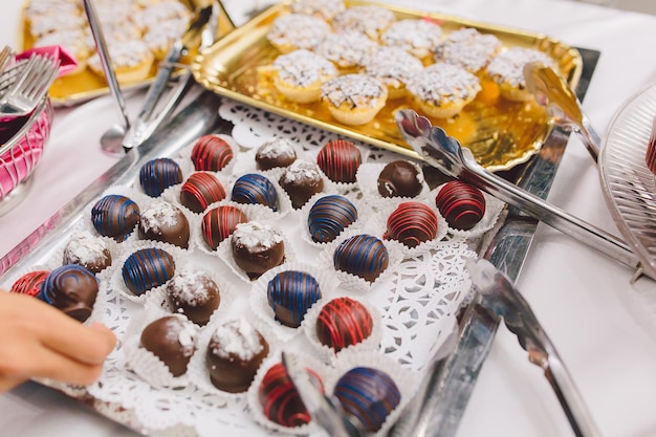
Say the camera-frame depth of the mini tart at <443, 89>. ~642 mm
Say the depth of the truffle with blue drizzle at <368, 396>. ~433 mm
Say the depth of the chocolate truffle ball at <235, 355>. ~456 mm
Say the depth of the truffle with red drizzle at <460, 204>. ~541 mm
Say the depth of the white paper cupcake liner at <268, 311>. ~504 mm
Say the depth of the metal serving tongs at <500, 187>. ~543 mm
